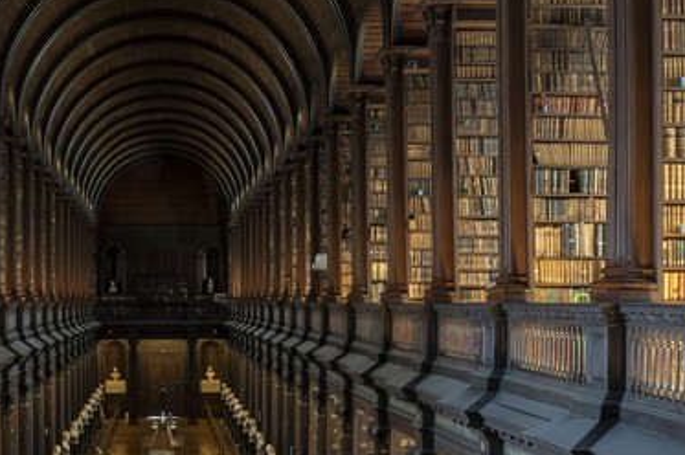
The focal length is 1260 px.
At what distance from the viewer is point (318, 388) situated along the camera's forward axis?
64.0 feet

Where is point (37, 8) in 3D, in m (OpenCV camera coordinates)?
(-5.61, -4.06, 22.92)

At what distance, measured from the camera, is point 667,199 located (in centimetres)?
911

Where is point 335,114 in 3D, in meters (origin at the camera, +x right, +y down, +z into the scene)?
(-0.15, -1.91, 21.63)

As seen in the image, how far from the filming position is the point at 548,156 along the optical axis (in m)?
11.2

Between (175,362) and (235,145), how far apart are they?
355 inches

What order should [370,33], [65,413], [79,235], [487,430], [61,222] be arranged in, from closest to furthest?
[487,430]
[370,33]
[65,413]
[61,222]
[79,235]

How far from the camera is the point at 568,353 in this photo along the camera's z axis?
8.27m

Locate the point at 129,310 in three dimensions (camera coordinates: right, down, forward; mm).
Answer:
(-7663, 2999, 44739)

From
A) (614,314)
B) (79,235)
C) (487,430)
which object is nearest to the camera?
(614,314)

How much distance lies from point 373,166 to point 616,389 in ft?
38.1

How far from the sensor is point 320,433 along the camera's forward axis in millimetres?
19951

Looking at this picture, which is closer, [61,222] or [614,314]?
[614,314]

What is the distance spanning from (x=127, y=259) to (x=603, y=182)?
43.3m

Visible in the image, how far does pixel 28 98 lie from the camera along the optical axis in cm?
2805

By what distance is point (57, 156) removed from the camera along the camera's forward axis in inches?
1464

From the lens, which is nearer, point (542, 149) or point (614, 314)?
point (614, 314)

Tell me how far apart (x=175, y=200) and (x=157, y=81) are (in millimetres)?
16613

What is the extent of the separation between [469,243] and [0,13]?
10.5 metres

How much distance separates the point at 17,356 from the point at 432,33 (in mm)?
10240

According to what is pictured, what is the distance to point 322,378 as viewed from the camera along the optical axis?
757 inches

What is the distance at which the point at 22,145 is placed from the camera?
26702mm

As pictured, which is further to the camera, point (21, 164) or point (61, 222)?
point (61, 222)
